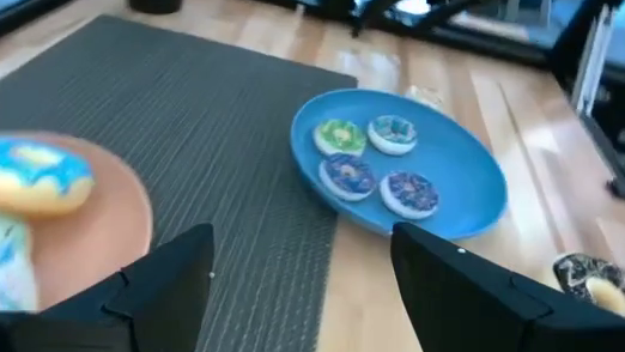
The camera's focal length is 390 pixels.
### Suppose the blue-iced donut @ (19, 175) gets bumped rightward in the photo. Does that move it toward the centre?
yes

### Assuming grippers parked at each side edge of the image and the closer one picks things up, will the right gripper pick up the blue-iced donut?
no

